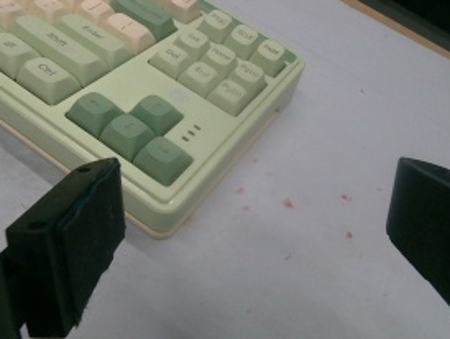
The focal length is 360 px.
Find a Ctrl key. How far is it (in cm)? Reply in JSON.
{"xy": [45, 79], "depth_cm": 15.8}
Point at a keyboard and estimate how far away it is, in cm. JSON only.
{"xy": [101, 60], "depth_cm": 17.7}
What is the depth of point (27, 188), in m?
0.15
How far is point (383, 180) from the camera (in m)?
0.23
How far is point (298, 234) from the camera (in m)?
0.18
